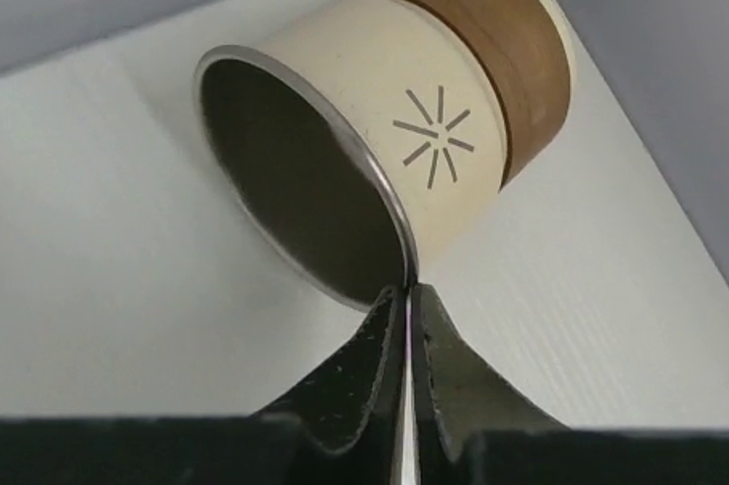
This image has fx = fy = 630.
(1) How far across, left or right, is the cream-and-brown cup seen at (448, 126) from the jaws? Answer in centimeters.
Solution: 0.9 cm right
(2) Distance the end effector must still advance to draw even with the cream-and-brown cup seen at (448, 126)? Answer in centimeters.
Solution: Around 2.3 cm
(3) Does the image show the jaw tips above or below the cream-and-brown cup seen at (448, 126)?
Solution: Below
